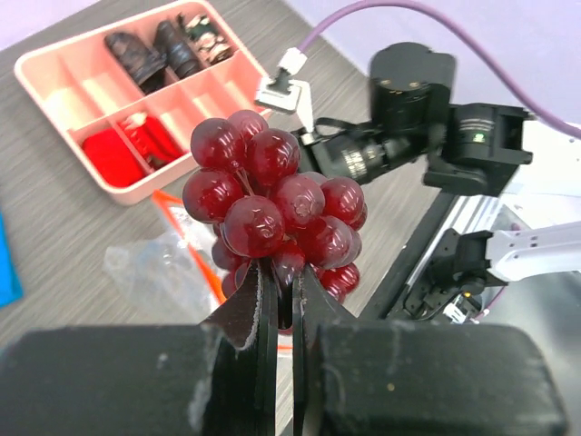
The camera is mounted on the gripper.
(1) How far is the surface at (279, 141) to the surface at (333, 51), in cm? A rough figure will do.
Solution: Close to 72 centimetres.
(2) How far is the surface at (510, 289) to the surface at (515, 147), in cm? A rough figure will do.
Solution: Close to 50 centimetres.
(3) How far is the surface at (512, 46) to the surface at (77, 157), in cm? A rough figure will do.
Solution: Close to 72 centimetres.
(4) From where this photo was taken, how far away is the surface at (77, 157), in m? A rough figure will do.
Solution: That's 0.53 metres.
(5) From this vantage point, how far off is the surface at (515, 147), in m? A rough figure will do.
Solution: About 0.32 metres.
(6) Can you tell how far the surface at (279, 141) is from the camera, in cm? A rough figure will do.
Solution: About 13 centimetres from the camera.
